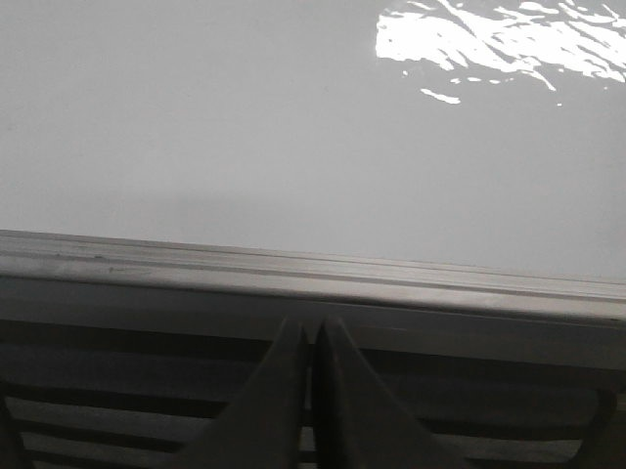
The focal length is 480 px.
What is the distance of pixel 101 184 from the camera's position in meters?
0.214

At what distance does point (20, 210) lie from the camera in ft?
0.700

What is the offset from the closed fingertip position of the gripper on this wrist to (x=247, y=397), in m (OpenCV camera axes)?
(-0.010, -0.003, -0.038)

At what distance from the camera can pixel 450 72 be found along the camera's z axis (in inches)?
8.56

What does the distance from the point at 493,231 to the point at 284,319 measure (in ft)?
0.324

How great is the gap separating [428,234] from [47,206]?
6.60 inches

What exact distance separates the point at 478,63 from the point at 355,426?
190mm

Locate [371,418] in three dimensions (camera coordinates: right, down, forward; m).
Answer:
(0.009, 0.031, 0.073)

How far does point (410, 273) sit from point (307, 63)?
4.12 inches

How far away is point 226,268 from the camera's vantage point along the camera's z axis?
0.209m

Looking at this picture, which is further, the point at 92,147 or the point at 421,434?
the point at 92,147

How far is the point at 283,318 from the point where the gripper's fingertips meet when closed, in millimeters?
94

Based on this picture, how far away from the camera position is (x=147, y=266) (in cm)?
20.9

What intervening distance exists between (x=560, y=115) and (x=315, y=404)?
0.578 feet

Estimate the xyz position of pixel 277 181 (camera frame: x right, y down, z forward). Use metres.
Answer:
(-0.016, -0.015, 0.214)

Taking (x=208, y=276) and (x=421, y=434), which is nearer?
(x=421, y=434)

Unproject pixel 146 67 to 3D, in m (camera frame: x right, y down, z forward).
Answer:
(-0.076, -0.067, 0.220)

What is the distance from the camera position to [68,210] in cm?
21.3

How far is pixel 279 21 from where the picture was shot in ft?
0.725

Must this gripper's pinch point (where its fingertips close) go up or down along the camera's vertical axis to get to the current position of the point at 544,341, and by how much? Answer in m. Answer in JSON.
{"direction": "down", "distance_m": 0.020}

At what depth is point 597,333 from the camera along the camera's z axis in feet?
0.665

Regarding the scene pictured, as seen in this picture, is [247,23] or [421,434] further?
[247,23]

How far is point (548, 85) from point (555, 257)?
0.250 ft

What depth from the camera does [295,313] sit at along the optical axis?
207 mm

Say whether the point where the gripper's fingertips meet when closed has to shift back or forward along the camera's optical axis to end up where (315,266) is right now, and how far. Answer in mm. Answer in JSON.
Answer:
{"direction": "forward", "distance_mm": 94}
